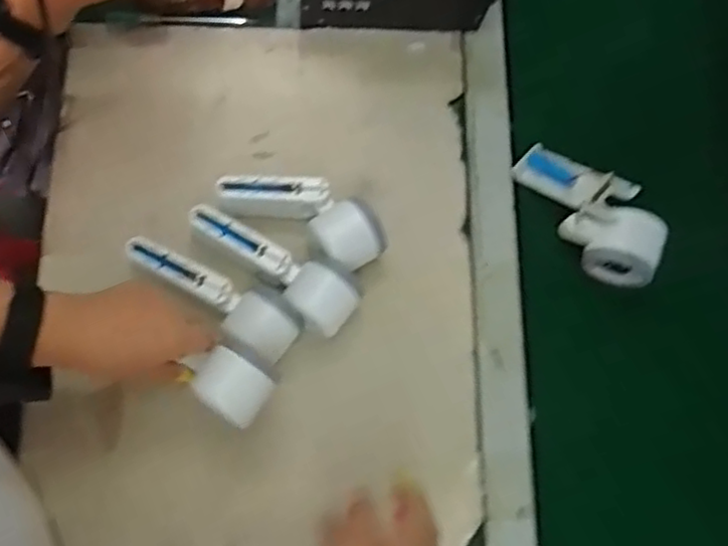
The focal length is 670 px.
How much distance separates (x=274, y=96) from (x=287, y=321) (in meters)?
0.238

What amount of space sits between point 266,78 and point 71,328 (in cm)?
33.1

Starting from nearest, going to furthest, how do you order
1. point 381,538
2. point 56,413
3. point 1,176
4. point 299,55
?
point 381,538 → point 56,413 → point 299,55 → point 1,176

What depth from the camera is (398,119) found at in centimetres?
67.1

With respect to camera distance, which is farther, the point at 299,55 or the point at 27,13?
the point at 299,55

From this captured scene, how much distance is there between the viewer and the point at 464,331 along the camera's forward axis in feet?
2.040

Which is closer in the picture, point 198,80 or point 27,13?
point 27,13

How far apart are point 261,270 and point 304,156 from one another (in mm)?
135

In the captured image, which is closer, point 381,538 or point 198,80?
point 381,538

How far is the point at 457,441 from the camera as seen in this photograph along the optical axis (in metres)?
0.598

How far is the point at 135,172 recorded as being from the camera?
63.4cm

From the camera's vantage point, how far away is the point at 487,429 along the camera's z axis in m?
0.612

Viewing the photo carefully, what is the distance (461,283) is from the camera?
631 millimetres

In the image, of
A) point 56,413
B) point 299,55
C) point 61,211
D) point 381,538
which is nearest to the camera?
point 381,538

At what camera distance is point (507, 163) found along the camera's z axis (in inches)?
26.35

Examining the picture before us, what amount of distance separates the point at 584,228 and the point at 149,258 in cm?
38.9

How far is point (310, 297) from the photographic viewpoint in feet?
1.908

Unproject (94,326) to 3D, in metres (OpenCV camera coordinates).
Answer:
(-0.199, 0.039, 0.473)

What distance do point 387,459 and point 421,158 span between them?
286 mm

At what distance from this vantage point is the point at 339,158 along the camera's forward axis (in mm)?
663

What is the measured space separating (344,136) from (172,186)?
0.178m

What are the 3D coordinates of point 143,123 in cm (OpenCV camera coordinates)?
(-22.0, -15.1, 64.1)

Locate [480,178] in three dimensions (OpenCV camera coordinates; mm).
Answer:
(109, -92, 661)
